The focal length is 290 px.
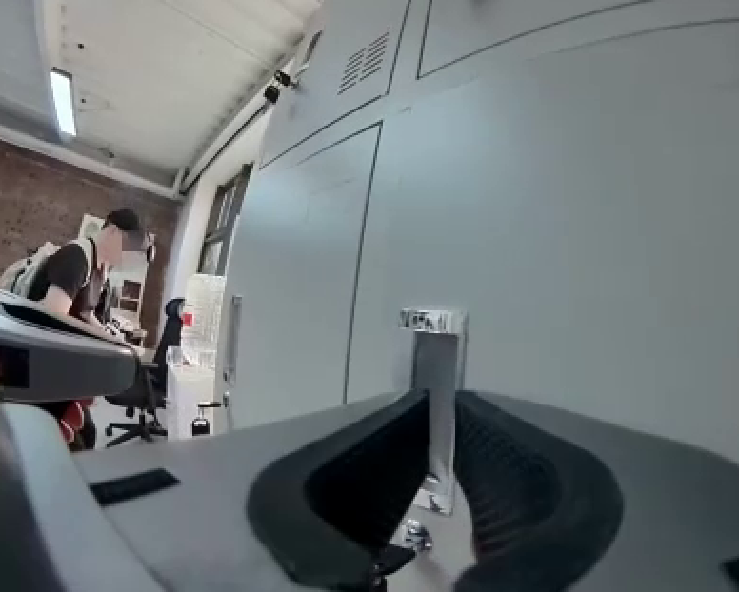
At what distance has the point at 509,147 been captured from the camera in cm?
12.1

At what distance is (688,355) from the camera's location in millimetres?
62

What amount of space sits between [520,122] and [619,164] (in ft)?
0.188

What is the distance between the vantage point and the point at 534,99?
11.1cm

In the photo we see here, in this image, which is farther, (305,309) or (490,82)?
(305,309)

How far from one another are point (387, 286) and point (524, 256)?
0.083 metres

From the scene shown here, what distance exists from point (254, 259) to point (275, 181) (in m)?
0.095

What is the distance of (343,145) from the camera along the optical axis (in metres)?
0.234

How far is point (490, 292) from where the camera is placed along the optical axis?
0.407 feet

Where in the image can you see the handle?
(431,370)

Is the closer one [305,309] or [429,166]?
[429,166]

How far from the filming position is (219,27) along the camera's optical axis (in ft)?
4.645

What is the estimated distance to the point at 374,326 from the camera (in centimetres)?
17.7

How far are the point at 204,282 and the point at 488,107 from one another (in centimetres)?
154.4

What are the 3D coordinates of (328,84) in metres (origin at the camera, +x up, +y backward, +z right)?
(0.242, -0.290, -0.061)

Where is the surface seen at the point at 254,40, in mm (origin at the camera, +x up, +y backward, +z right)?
(1670, -1537, -910)

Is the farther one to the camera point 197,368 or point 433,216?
point 197,368

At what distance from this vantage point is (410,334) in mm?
156
